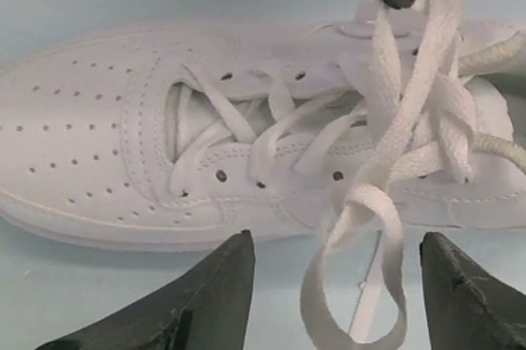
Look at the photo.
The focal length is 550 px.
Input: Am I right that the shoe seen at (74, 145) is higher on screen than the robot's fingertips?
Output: Yes.
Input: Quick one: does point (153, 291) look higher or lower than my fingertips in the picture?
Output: In the picture, point (153, 291) appears lower than the fingertips.
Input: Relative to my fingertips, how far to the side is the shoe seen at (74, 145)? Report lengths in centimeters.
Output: Just about 8.8 cm left.
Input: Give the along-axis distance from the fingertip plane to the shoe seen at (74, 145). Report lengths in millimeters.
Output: About 45 mm.
